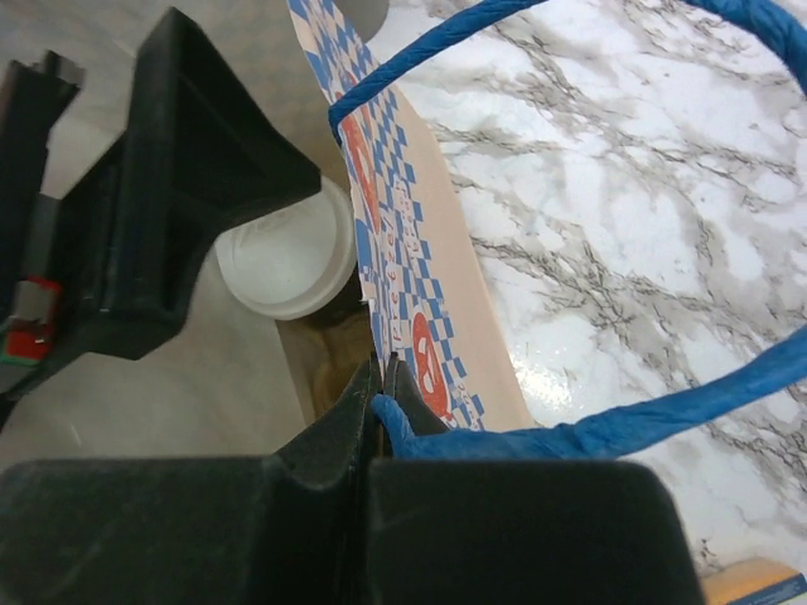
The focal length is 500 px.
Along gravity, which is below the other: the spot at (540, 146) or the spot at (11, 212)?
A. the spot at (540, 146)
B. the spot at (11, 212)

A

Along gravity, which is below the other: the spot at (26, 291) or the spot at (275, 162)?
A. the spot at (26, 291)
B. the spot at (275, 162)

B

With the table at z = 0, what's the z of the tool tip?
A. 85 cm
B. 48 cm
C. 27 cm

C

